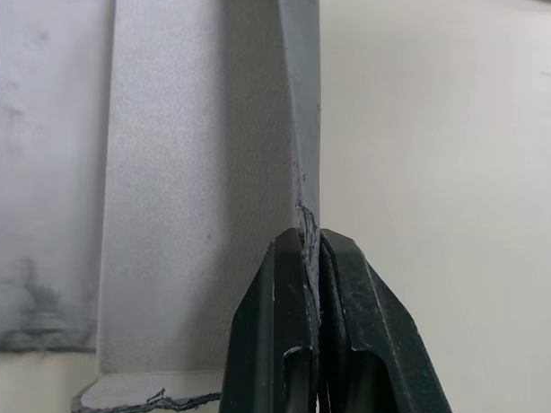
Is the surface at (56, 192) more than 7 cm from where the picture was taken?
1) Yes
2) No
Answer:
1
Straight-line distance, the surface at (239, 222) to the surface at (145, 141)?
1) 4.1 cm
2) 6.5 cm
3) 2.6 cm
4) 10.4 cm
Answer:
1
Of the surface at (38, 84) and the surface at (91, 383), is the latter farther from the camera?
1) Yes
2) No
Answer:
2
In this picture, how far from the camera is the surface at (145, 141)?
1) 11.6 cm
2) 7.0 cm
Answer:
1
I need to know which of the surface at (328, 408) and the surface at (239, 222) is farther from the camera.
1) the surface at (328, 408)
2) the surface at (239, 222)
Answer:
2
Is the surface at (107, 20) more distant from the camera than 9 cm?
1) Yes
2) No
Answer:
1
